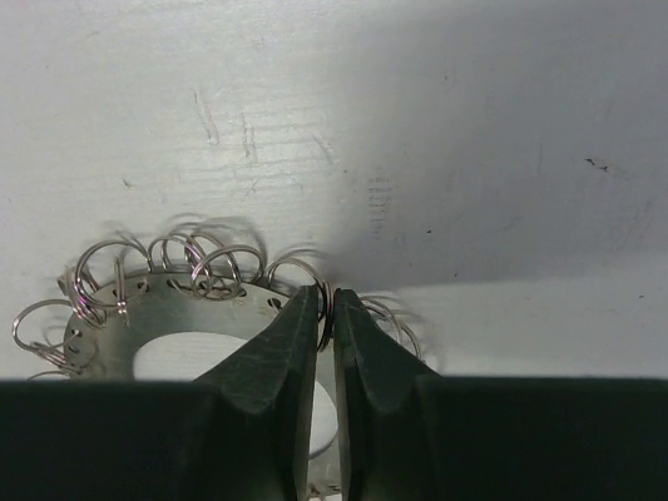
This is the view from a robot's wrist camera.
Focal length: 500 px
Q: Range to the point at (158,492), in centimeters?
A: 3.0
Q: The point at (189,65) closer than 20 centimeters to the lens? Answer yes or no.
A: yes
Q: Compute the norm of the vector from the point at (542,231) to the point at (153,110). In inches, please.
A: 4.4
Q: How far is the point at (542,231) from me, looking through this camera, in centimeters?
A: 13.5
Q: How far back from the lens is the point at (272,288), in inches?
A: 6.4
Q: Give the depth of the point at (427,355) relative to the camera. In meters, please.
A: 0.172
